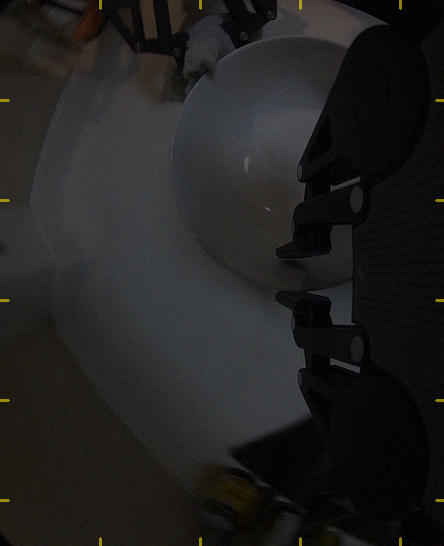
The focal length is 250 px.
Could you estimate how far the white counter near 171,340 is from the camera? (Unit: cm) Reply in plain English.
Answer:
Roughly 39.1 centimeters from the viewpoint.
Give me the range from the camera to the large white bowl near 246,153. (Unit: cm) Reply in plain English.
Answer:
Maybe 19.7 centimeters.
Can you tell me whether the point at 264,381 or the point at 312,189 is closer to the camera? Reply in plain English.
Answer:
The point at 312,189 is in front.
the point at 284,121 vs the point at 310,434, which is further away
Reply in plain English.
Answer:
Looks like the point at 310,434.
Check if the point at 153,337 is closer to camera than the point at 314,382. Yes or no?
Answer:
no
